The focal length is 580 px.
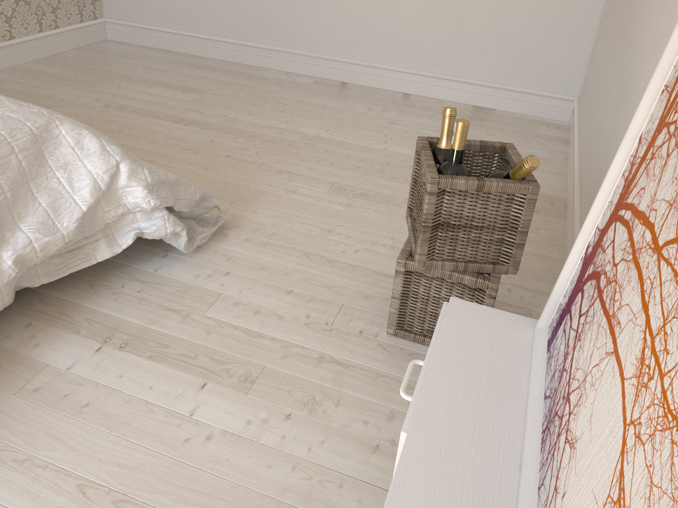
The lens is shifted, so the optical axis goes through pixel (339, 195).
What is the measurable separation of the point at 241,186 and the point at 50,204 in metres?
0.93

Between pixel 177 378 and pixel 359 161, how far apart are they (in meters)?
1.50

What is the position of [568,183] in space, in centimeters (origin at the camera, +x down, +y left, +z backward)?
(-5, -105, -268)

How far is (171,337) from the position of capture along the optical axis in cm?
163

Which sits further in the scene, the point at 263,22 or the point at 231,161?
the point at 263,22

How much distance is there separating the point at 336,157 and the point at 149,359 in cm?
146

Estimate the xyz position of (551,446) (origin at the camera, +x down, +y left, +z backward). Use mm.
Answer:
(318, -270, -741)

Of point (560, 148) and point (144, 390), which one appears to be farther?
point (560, 148)

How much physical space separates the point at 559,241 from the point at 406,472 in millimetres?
1643

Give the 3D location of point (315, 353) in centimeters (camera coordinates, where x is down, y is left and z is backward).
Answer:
(44, 7, -162)

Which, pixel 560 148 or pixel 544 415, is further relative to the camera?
pixel 560 148

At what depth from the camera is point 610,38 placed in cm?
249

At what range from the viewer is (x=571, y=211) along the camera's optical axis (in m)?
2.32

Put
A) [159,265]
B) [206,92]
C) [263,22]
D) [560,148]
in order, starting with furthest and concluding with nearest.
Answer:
1. [263,22]
2. [206,92]
3. [560,148]
4. [159,265]

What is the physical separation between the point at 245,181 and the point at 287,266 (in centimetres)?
65

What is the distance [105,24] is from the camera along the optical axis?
4313mm

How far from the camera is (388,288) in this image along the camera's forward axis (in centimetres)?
191

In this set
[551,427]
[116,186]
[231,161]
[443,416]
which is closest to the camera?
[551,427]

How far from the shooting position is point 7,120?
161cm

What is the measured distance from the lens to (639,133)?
0.84m

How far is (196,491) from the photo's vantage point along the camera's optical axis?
123 cm

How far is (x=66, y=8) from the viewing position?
3.95 m

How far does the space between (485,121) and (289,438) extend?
2.45 meters
